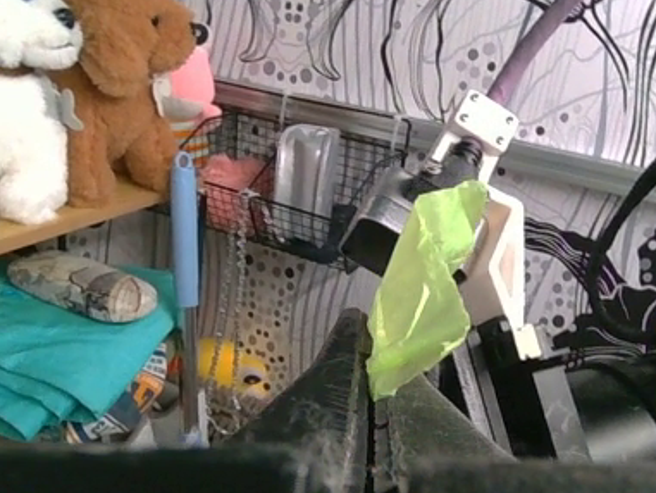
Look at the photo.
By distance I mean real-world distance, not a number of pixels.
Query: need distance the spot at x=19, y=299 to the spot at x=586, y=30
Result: The distance is about 0.634 m.
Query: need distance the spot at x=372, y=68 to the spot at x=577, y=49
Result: The distance is about 0.245 m.
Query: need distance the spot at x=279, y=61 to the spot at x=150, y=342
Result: The distance is about 0.424 m.
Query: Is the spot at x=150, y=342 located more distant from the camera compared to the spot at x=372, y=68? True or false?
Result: false
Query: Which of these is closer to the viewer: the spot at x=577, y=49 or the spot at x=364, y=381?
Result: The spot at x=364, y=381.
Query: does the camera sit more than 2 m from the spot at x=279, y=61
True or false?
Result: false
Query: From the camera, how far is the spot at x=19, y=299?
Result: 0.653 m or so.
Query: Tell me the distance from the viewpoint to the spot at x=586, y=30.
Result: I'd say 0.699 m.
